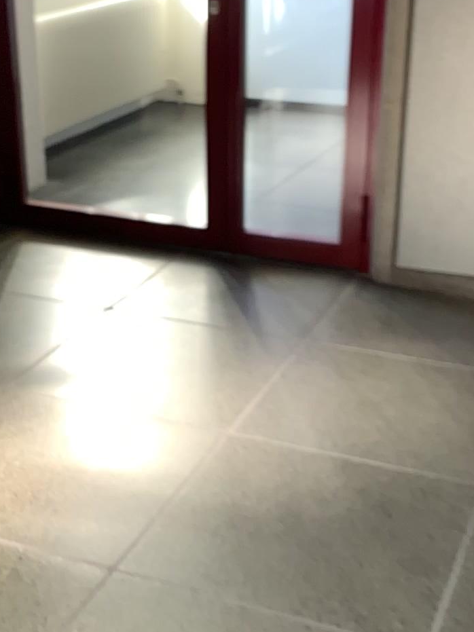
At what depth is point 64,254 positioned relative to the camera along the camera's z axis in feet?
14.2

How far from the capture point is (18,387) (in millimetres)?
3218

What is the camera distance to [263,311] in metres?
3.81

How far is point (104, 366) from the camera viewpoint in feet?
11.0

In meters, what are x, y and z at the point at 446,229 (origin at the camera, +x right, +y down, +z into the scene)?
(0.75, -0.31, 3.94)

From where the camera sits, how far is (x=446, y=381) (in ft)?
10.9

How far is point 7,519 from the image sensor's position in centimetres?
259

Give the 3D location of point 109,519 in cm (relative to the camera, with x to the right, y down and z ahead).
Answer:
(-30, 48, 260)

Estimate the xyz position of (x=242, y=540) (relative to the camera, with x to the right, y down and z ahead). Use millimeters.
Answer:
(12, 515, 2532)

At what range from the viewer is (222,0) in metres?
4.02

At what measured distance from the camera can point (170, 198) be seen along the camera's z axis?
15.5ft

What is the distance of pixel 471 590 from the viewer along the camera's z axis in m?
2.37
